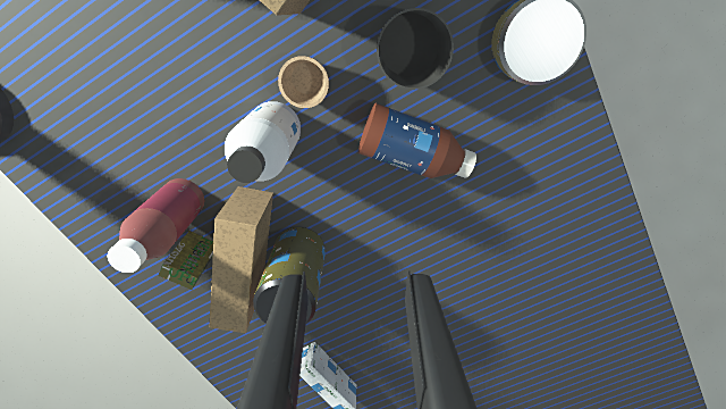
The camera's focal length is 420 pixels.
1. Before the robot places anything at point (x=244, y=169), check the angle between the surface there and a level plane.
0 degrees
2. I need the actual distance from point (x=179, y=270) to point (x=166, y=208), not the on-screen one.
3.0 inches
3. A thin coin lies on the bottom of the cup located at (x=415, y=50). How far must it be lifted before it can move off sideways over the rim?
2.2 inches
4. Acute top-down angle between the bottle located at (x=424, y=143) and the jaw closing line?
20 degrees
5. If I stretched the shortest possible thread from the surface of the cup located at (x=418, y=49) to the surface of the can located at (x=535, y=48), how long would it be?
2.0 inches
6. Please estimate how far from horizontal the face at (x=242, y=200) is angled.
90 degrees
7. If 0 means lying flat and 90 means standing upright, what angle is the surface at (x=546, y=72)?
0 degrees
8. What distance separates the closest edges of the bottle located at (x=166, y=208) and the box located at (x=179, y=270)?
0.7 inches
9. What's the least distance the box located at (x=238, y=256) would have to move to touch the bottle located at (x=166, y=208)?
1.6 inches
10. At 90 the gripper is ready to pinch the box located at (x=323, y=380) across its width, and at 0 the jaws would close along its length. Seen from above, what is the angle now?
55 degrees
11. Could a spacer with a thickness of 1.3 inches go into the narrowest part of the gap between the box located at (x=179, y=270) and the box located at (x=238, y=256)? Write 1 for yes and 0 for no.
0
